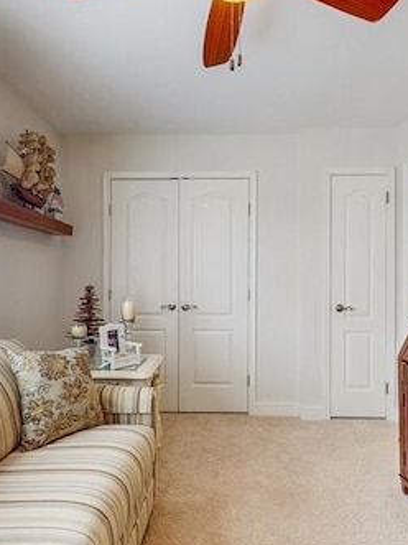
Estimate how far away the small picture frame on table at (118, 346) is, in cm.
263.7
